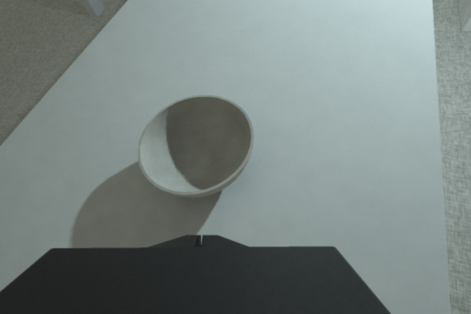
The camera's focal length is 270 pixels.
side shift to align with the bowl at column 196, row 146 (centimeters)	1.9 to the left
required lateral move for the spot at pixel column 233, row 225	right
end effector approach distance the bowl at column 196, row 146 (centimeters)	20.9
